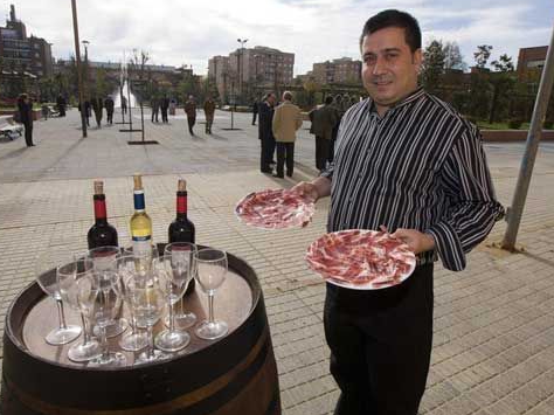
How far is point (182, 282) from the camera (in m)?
1.54
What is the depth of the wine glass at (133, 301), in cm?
138.5
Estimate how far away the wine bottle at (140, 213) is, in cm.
165.9
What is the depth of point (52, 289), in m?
1.48
